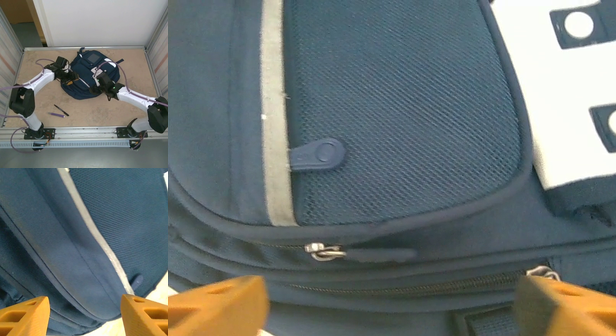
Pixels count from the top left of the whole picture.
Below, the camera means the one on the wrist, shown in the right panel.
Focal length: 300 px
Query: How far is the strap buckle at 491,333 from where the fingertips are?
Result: 7.7 cm
